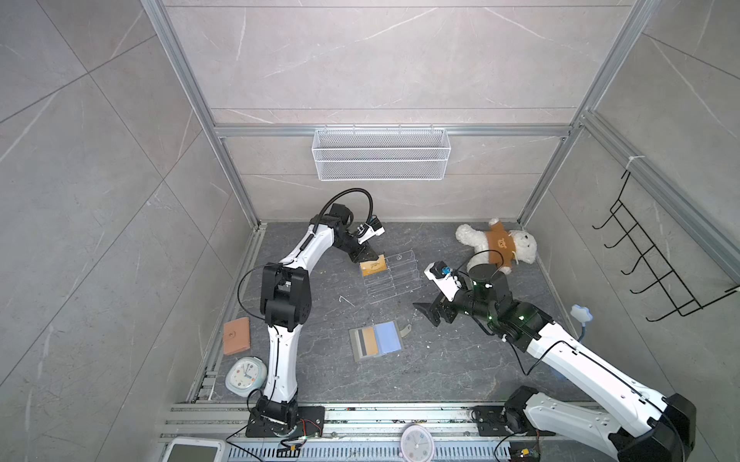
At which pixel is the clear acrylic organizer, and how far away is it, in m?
(402, 274), 1.019 m
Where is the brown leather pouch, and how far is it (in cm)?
(237, 331), 89.5 cm
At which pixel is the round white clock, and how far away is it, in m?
(417, 443), 0.700 m
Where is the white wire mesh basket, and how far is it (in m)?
(348, 158), 0.900 m
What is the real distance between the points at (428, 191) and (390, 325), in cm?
56.4
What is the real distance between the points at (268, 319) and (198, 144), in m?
0.650
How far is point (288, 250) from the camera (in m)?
1.137
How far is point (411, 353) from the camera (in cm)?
87.2
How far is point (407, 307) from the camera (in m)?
0.968
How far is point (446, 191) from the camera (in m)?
1.158
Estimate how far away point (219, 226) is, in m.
1.012
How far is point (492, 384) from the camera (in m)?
0.818
